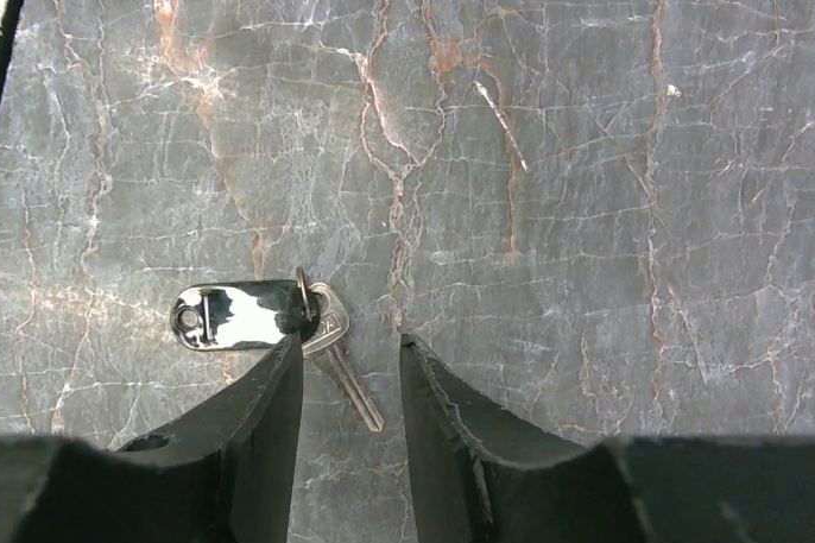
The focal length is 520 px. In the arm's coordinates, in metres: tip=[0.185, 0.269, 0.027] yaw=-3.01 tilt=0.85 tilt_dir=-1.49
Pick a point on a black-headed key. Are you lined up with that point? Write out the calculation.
Black-headed key: pixel (235, 314)
Spot straight below the gripper: (347, 335)
Gap right in the image ≈ -0.035 m
Gap up in the image ≈ 0.008 m
Image right, in the arm's axes = (cos(yaw), sin(yaw)) = (cos(-3.01), sin(-3.01)) = (-0.991, -0.131)
Image up, in the arm's axes = (-sin(yaw), cos(yaw)) = (0.131, -0.991)
Move = gap right × image right + gap up × image up = -0.035 × (-0.991, -0.131) + 0.008 × (0.131, -0.991) = (0.036, -0.003) m
New position = tip + move = (0.185, 0.269) + (0.036, -0.003) = (0.221, 0.266) m
Length of the move = √(0.036² + (-0.003)²) = 0.036 m
Lined up (within 0.02 m)? 0.036 ≥ 0.02, so no
